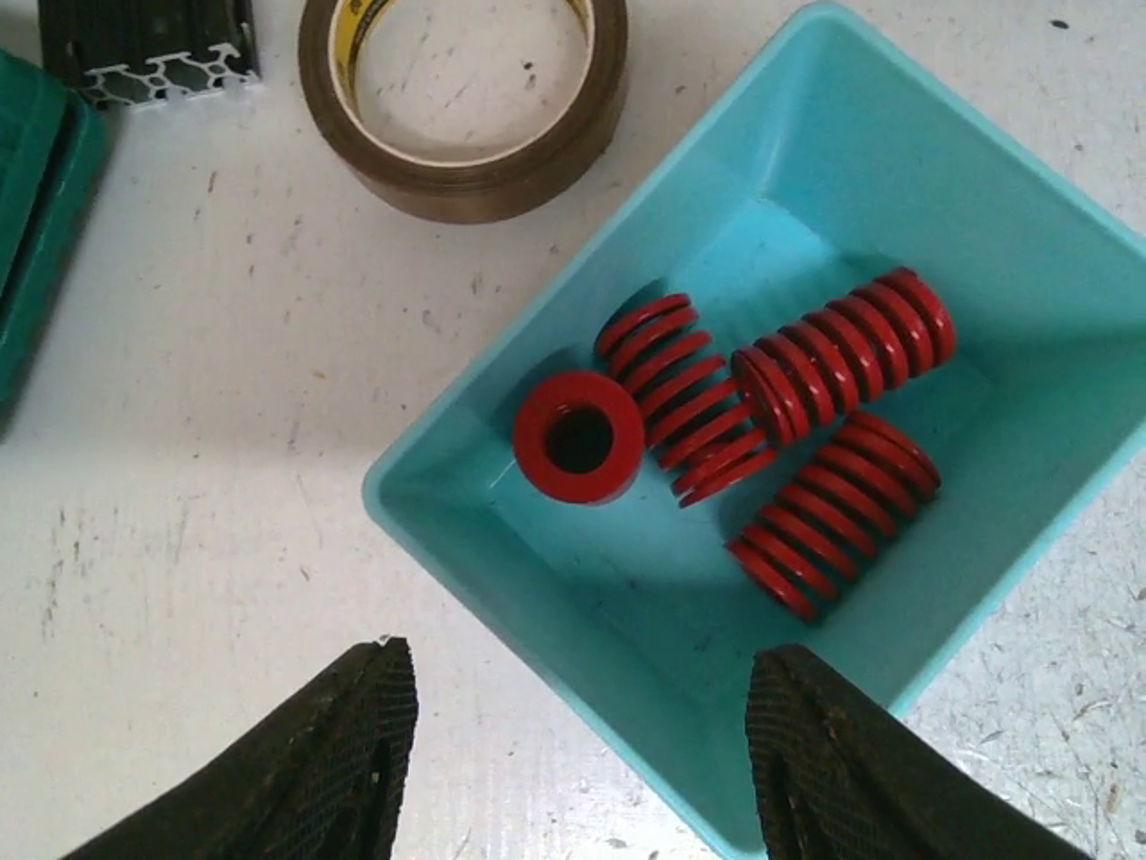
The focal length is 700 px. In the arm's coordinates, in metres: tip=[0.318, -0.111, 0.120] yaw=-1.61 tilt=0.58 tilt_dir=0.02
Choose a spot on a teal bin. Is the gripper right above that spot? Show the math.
Teal bin: pixel (837, 169)
Spot straight below the gripper: (608, 605)
Error right in the image ~ 0.062 m
Error up in the image ~ 0.113 m
Image right, in the arm's axes = (cos(yaw), sin(yaw)) = (cos(-1.61), sin(-1.61)) = (-0.039, -0.999)
Image up, in the arm's axes = (-sin(yaw), cos(yaw)) = (0.999, -0.039)
Move = error right * image right + error up * image up = 0.062 * (-0.039, -0.999) + 0.113 * (0.999, -0.039) = (0.110, -0.066) m
Goal = tip + move = (0.318, -0.111) + (0.110, -0.066) = (0.428, -0.177) m
Distance to move = sqrt(0.110**2 + (-0.066)**2) = 0.128 m
Lined up (within 0.02 m)? 0.128 >= 0.02, so no
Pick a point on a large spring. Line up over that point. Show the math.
Large spring: pixel (869, 479)
Spot straight below the gripper: (608, 605)
Error right in the image ~ 0.066 m
Error up in the image ~ 0.033 m
Image right, in the arm's axes = (cos(yaw), sin(yaw)) = (cos(-1.61), sin(-1.61)) = (-0.039, -0.999)
Image up, in the arm's axes = (-sin(yaw), cos(yaw)) = (0.999, -0.039)
Move = error right * image right + error up * image up = 0.066 * (-0.039, -0.999) + 0.033 * (0.999, -0.039) = (0.030, -0.067) m
Goal = tip + move = (0.318, -0.111) + (0.030, -0.067) = (0.348, -0.178) m
Distance to move = sqrt(0.030**2 + (-0.067)**2) = 0.073 m
Lined up before moving (within 0.02 m)? 0.073 >= 0.02, so no
